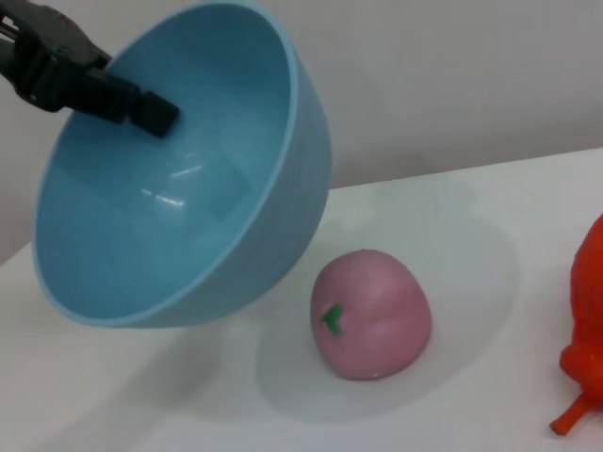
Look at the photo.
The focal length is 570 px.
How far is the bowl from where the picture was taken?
33.2 cm
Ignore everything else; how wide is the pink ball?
5.9 cm
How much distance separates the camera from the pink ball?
26.5 cm
